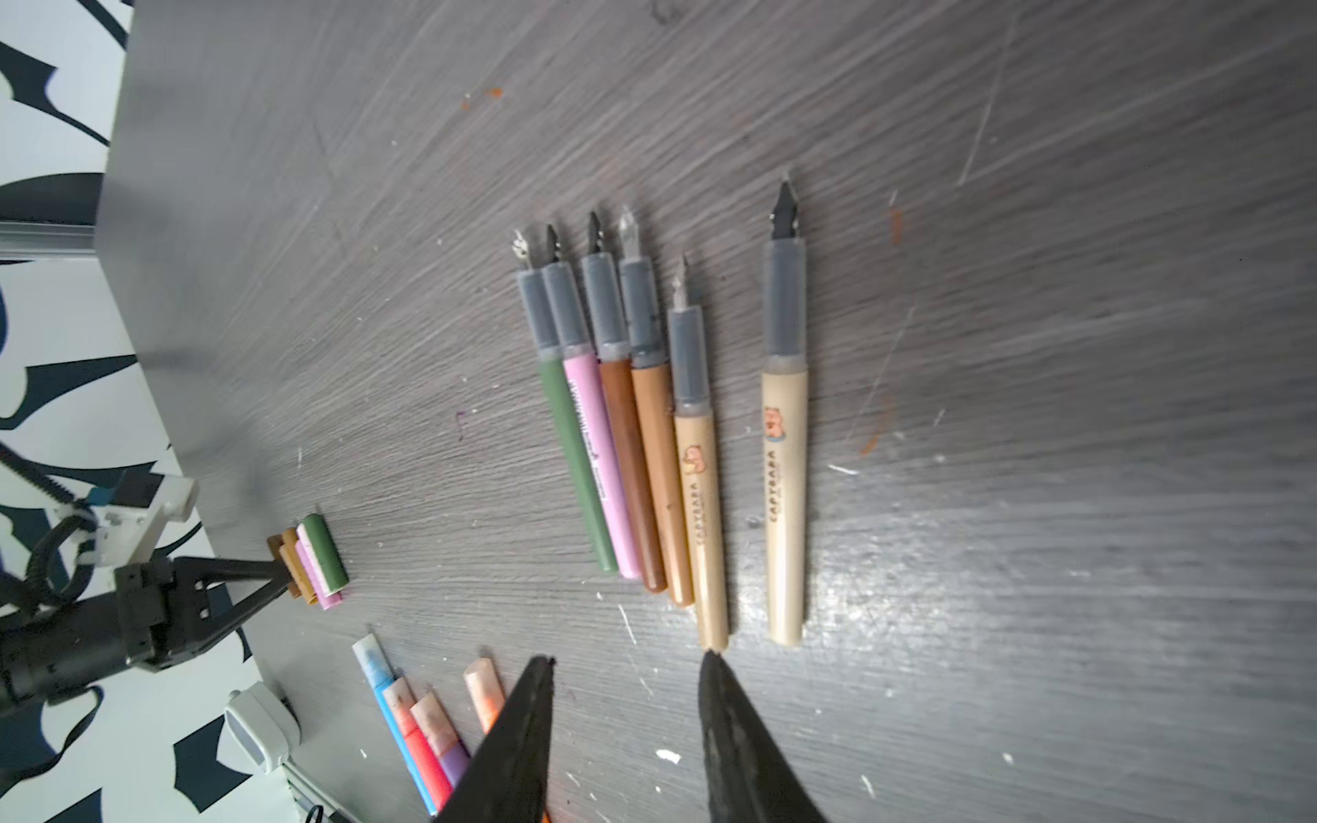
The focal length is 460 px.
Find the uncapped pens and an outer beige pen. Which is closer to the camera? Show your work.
Uncapped pens: at (630, 463), depth: about 15.7 cm
Outer beige pen: at (784, 499), depth: about 12.8 cm
Depths: 12.8 < 15.7
Closer: outer beige pen
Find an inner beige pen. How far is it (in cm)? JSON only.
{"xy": [702, 512], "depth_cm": 14.5}
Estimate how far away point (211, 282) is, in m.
0.384
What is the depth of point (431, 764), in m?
0.331
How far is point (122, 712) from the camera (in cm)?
59.3
